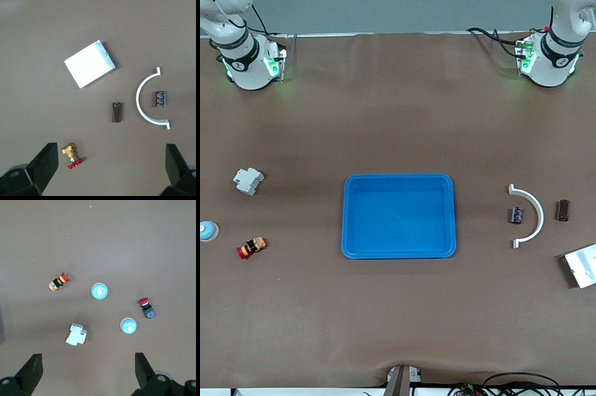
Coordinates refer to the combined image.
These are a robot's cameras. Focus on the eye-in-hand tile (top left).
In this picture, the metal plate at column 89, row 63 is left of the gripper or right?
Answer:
Left.
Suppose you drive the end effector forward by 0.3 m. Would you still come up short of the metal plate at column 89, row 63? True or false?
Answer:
True.
